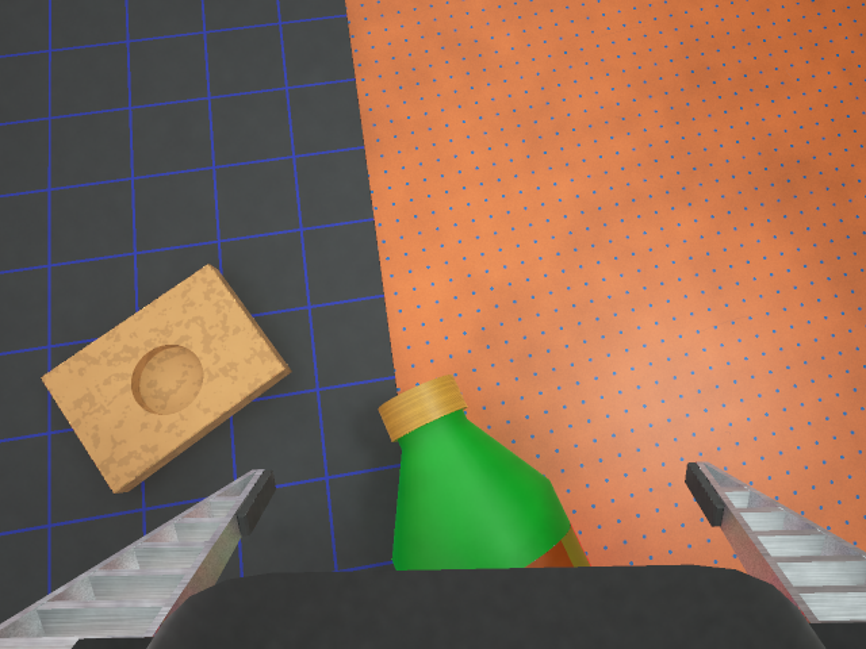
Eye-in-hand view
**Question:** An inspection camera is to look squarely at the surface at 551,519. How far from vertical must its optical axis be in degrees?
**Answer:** approximately 52°

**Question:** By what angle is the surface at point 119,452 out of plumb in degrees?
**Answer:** approximately 90°

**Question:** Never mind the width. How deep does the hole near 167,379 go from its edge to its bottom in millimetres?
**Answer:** approximately 6 mm

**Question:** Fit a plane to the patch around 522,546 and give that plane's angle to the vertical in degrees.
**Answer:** approximately 68°

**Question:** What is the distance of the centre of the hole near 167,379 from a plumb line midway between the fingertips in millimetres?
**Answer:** approximately 130 mm

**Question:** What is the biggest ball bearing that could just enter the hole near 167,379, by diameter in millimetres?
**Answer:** approximately 29 mm

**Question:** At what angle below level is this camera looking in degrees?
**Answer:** approximately 77°

